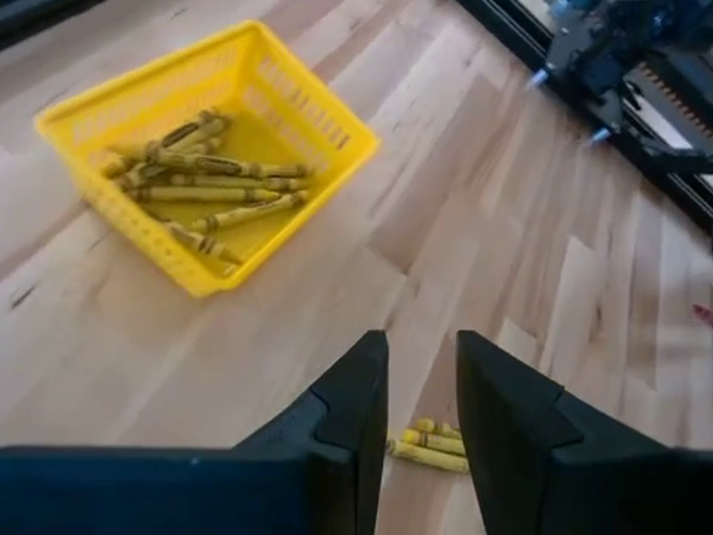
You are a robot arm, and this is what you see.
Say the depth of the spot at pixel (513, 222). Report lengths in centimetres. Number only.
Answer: 43.5
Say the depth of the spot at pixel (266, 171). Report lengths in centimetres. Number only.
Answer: 31.5
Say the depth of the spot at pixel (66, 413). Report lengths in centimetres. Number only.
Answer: 22.4
